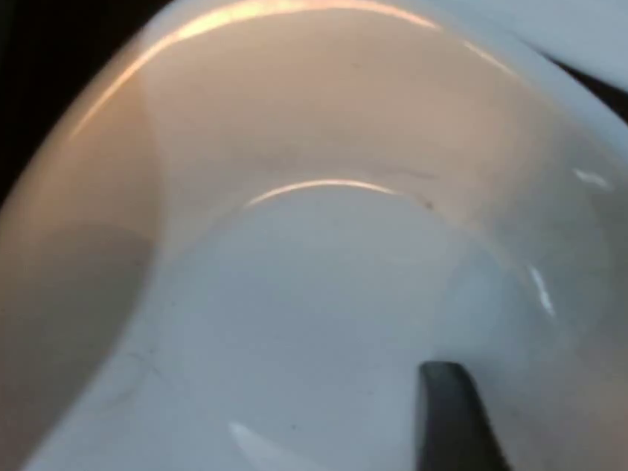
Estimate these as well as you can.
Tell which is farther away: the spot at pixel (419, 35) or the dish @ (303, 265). That's the dish @ (303, 265).
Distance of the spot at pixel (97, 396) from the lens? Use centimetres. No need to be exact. About 14 centimetres.
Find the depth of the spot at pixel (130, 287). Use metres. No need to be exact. It's roughly 0.14 metres from the lens.
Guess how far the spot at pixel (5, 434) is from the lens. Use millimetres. About 139 millimetres.
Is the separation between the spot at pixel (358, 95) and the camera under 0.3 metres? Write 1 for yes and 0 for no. 1
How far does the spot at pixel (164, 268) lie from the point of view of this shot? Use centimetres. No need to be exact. Around 14 centimetres.
